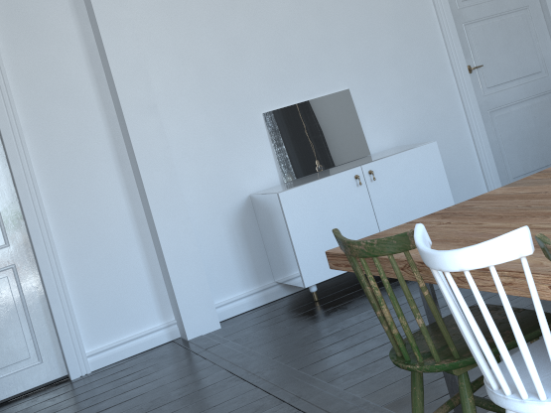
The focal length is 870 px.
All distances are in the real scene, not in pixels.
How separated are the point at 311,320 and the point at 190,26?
2129mm

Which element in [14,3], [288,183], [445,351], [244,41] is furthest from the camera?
[288,183]

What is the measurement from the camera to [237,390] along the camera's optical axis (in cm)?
432

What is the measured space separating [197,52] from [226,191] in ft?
3.15

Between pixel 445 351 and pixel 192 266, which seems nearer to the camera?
pixel 445 351

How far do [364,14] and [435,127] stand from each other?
1010 mm

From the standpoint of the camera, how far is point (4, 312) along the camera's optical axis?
5.52 meters

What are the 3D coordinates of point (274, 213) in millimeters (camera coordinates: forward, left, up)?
(5664, 4, -43)

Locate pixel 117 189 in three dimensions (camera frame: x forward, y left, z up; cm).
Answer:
(570, 101, 12)

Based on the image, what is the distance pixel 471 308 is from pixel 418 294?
2.23 metres

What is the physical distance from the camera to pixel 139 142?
555 centimetres

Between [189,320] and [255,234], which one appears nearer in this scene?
[189,320]

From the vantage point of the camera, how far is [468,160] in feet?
21.7

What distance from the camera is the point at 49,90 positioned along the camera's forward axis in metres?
5.55

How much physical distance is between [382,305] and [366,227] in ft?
10.6

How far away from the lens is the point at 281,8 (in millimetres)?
6095

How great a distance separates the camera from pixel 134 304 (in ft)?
18.8

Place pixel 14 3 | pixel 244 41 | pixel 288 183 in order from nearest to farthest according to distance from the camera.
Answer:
pixel 14 3, pixel 244 41, pixel 288 183

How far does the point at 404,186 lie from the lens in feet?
19.0

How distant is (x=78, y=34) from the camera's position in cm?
561

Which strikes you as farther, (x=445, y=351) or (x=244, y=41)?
(x=244, y=41)

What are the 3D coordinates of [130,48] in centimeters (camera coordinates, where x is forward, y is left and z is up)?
(552, 92, 100)

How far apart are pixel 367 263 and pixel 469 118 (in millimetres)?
4158
